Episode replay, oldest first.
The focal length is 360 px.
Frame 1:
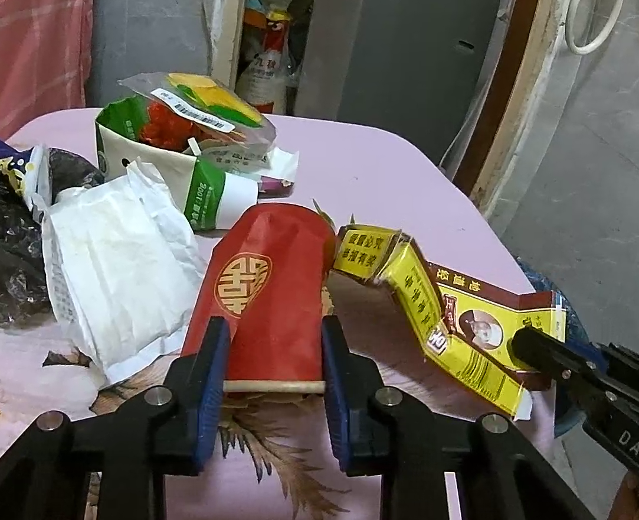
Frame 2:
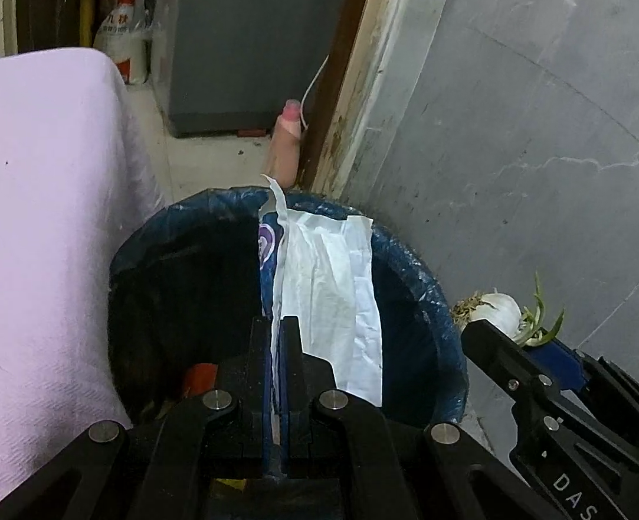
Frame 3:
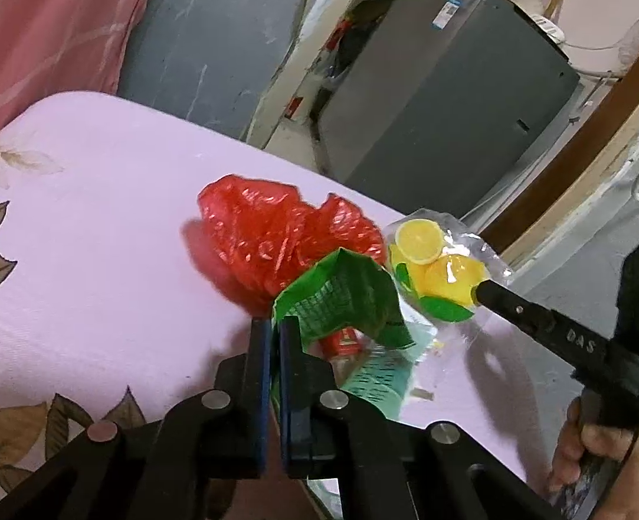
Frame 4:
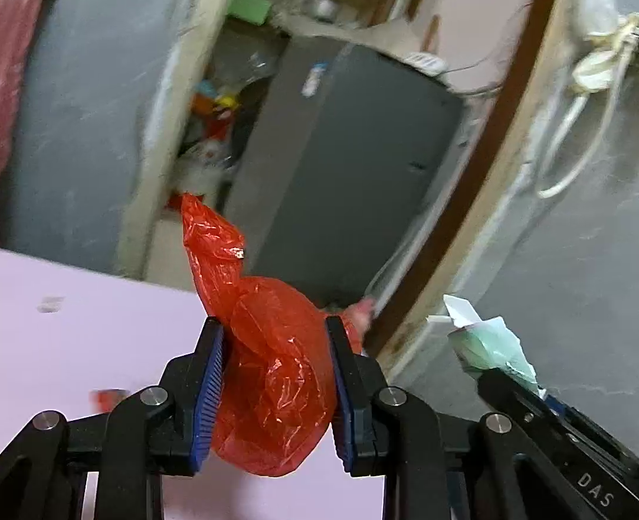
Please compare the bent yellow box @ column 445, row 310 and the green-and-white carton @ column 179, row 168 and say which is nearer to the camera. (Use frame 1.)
bent yellow box
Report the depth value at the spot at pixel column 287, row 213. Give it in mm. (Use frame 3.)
172
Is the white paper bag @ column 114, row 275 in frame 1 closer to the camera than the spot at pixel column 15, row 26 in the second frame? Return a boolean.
true
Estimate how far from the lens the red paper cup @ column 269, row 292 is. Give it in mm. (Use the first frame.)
121
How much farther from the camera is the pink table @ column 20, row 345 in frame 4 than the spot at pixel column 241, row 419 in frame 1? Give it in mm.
45
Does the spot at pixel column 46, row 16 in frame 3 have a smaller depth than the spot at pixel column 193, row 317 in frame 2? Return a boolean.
true
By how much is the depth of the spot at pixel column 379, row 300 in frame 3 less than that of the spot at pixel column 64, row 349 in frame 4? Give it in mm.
57
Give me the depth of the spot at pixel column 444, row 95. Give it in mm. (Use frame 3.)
888
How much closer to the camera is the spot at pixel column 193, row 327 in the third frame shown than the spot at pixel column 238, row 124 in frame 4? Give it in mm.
1269
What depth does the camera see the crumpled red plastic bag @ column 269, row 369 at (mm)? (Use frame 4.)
96
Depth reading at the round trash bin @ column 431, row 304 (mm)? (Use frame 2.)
286
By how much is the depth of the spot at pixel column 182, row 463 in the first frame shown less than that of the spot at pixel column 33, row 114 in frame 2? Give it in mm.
72
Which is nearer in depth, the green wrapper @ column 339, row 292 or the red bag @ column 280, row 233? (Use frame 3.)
green wrapper
